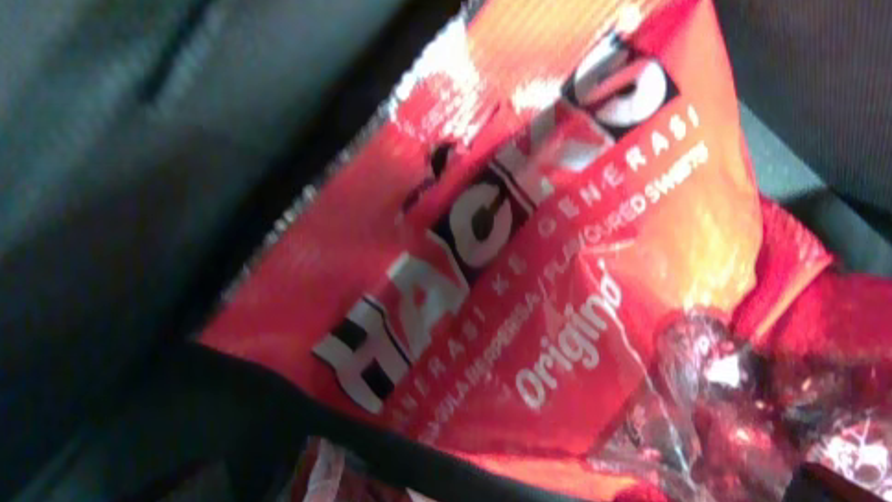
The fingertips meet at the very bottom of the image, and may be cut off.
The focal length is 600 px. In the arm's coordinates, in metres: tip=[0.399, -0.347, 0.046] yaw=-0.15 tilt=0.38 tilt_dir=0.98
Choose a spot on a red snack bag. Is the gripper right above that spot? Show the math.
Red snack bag: pixel (454, 299)
Going straight down, the gripper lands at: (484, 461)
Gap right in the picture: about -0.005 m
Gap up in the picture: about 0.029 m
Picture right, in the arm's axes = (cos(yaw), sin(yaw)) = (cos(-0.15), sin(-0.15)) = (0.989, -0.149)
Picture up, in the arm's axes = (-sin(yaw), cos(yaw)) = (0.149, 0.989)
Move = gap right * picture right + gap up * picture up = -0.005 * (0.989, -0.149) + 0.029 * (0.149, 0.989) = (-0.001, 0.029) m
Target = tip + move = (0.399, -0.347) + (-0.001, 0.029) = (0.398, -0.318) m
Distance to move = sqrt((-0.001)^2 + 0.029^2) = 0.029 m
Lined up (within 0.02 m)? 0.029 >= 0.02, so no
